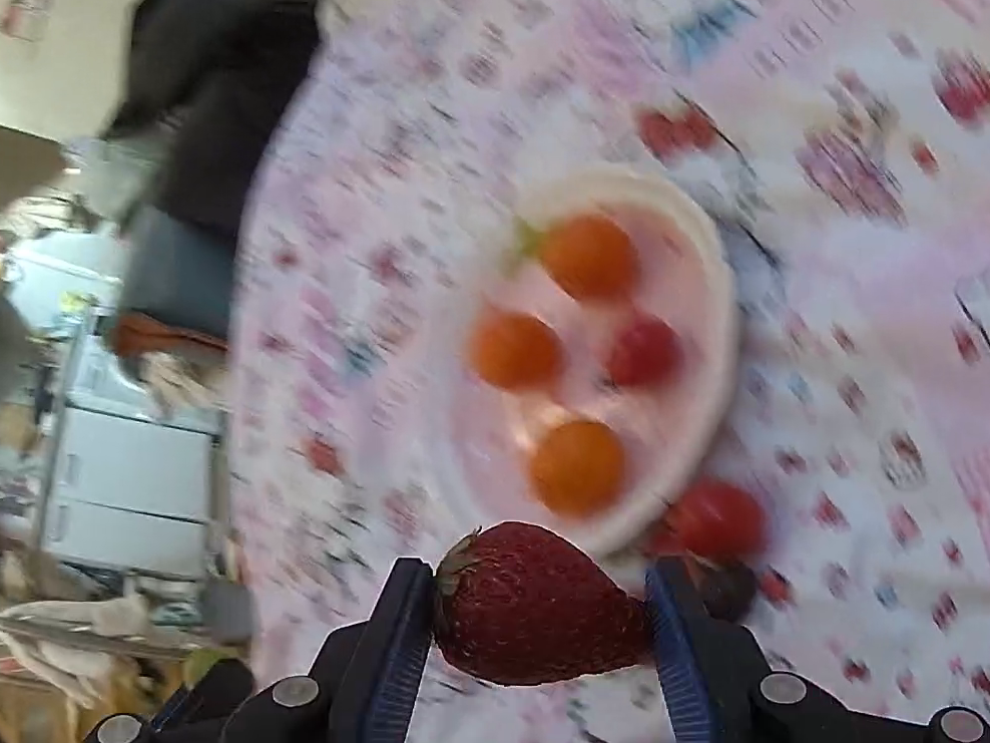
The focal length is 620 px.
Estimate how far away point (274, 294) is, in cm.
55.2
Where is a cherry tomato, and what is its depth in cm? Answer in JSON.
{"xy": [644, 354], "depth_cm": 25.8}
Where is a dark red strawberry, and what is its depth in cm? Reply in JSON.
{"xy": [527, 608], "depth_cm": 11.4}
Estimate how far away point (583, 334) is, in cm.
31.5
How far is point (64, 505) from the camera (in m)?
2.01
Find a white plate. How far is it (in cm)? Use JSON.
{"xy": [483, 431], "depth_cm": 34.9}
